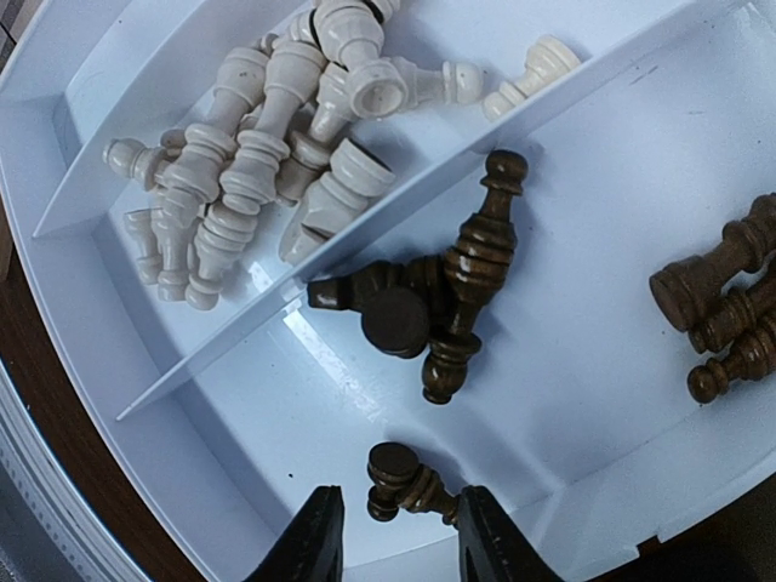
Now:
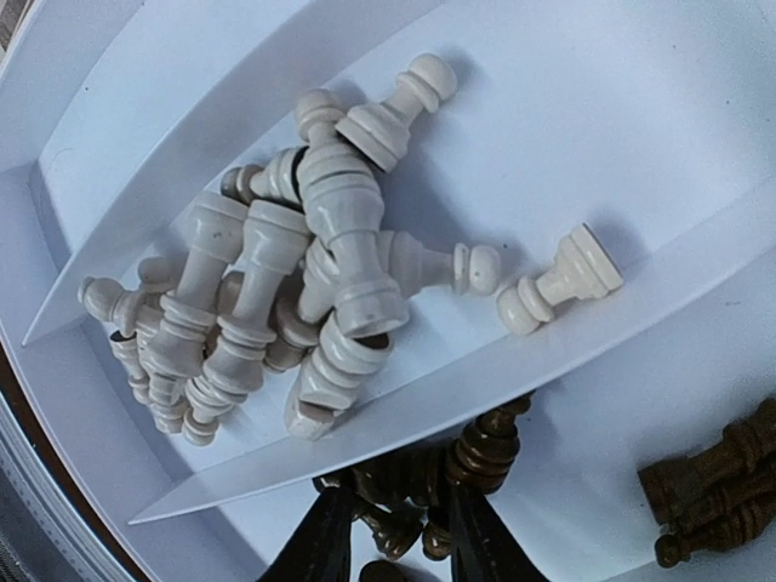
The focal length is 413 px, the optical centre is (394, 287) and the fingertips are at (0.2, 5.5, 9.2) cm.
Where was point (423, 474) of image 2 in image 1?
[422, 274]
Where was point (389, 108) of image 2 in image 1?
out of view
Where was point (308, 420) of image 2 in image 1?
[308, 239]
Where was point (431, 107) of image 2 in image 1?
out of view
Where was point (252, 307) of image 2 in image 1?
[271, 120]
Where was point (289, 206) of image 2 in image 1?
[306, 43]
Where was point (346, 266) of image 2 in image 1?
[355, 61]
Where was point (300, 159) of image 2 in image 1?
[315, 14]
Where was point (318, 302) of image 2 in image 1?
[331, 118]
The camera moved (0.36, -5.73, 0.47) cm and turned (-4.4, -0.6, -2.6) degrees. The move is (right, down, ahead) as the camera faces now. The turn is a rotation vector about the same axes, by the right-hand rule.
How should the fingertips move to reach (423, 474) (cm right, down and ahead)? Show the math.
In image 1: (422, 274)
Lens distortion: small
With the camera's turn undone = (422, 274) rotated by (4.4, 0.6, 2.6) degrees = (428, 243)
Disparity in y = 243 - 474 = -231 px
Pixels from centre = 243 - 287 = -44 px
Depth = (focal length · move down - pixels from centre · move ahead) / disparity = (413 · (-5.73) - (-44) · 0.47) / (-231) = (-2366.49 - (-20.68)) / (-231) = -2345.81 / (-231) = 10.2 cm
Right of the camera ≈ 0.8 cm
Down from the camera ≈ 5.0 cm
Offset = (right, down, depth) - fingertips = (0.8, 5.0, 10.2) - (0.2, 5.5, 9.2) = (0.6, -0.5, 1.0) cm
Between the fingers? maybe
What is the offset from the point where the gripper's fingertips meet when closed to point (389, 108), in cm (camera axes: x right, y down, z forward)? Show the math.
In image 1: out of view, so can't triangulate
Estimated depth ≈ 8.1 cm
Right of the camera ≈ -0.1 cm
Down from the camera ≈ -3.8 cm
Offset = (right, down, depth) - fingertips = (-0.1, -3.8, 8.1) - (0.2, 5.5, 9.2) = (-0.3, -9.3, -1.1) cm
Between the fingers? no
